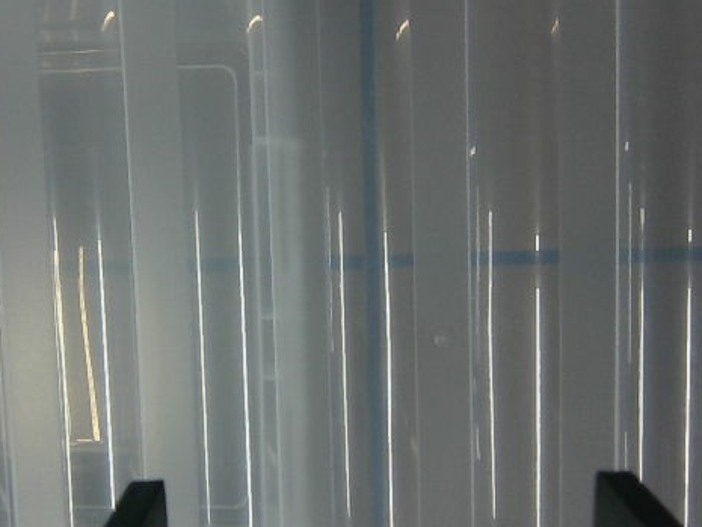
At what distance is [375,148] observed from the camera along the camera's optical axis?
0.47 meters

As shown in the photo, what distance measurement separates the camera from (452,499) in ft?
1.65

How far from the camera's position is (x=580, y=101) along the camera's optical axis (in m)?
0.47

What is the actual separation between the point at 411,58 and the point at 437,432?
25.7 centimetres

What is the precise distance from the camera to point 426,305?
0.49 meters

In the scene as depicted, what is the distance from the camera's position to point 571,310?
488 millimetres

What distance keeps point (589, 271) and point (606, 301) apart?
0.078ft

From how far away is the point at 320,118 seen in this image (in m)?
0.47

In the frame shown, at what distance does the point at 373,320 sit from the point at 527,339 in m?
0.11

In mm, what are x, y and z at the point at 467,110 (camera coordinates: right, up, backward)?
(78, 102, -471)

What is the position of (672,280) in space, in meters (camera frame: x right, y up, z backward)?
(0.218, -0.011, -0.486)

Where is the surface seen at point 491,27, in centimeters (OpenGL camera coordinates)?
(9.3, 15.7, -46.5)

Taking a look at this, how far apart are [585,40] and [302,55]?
0.615ft

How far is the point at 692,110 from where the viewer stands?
1.551ft

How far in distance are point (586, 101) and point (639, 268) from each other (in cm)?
11.8

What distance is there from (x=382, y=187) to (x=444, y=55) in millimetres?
97

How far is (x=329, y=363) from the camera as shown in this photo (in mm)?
490

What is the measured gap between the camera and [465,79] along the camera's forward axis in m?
0.47
